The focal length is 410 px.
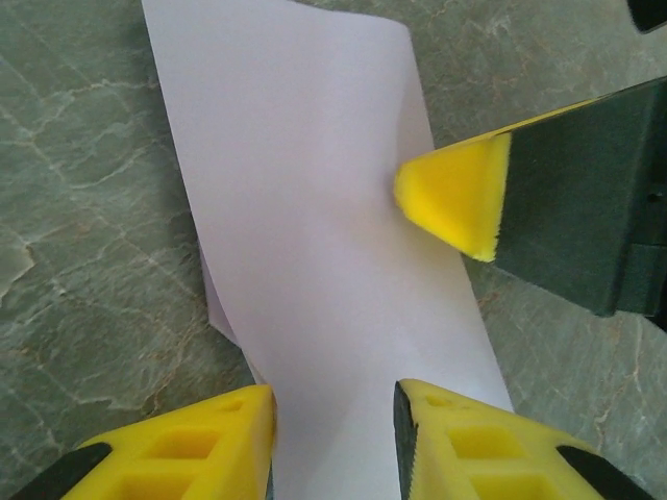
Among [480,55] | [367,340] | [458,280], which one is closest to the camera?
[367,340]

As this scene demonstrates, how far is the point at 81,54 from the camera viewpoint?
0.10m

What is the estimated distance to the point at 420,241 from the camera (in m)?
0.14

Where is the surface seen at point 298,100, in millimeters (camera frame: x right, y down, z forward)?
(-9, -46, 126)

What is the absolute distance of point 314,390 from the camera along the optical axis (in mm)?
113

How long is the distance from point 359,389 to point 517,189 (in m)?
0.07

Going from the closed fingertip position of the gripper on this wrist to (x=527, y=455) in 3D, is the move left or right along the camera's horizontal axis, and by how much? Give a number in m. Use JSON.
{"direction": "right", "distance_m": 0.028}

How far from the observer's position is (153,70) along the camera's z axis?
103mm

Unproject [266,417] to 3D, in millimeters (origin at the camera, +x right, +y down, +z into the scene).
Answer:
(-13, 35, 86)

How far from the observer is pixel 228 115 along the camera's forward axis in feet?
0.37

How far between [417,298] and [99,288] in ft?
0.31

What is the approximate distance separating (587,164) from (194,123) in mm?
100

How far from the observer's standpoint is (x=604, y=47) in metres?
0.26

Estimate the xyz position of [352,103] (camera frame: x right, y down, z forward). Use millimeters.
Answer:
(8, -50, 138)

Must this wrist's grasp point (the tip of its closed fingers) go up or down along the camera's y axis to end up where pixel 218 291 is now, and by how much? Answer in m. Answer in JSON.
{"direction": "up", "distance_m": 0.025}

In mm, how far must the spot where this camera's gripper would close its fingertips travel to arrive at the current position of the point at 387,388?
38

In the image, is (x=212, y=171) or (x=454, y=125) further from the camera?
(x=454, y=125)

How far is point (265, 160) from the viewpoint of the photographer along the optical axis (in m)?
0.12

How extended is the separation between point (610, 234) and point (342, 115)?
3.32 inches

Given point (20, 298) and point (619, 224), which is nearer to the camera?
point (20, 298)

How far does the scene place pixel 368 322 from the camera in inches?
4.98

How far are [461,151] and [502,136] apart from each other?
0.038 ft

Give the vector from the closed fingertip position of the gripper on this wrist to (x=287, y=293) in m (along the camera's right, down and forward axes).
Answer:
(-0.013, -0.023, 0.020)

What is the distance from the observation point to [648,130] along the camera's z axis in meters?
0.10

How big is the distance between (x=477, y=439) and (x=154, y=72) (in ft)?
0.36

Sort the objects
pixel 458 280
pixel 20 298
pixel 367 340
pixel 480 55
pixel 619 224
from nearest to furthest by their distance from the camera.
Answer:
1. pixel 20 298
2. pixel 619 224
3. pixel 367 340
4. pixel 458 280
5. pixel 480 55

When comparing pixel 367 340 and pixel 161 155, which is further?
pixel 367 340
